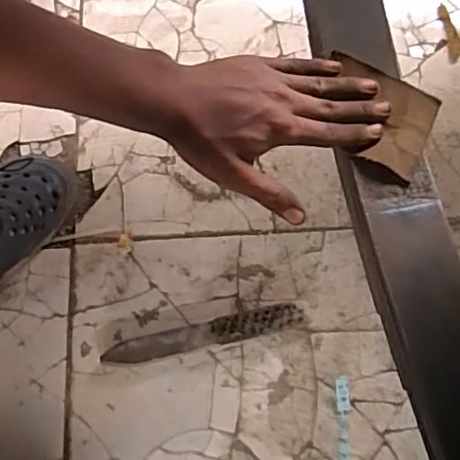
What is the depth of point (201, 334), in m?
0.631
